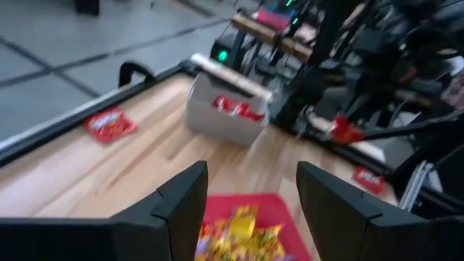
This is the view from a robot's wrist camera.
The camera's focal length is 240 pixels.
What is the depth gap between the gripper fingertips and the shiny red crinkled candy packet at pixel (109,125), along the approach direction only? -> 13.7 inches
For alignment with the shiny red crinkled candy packet at pixel (109,125), what lateral step should the arm take? -> Left by 10.3 inches
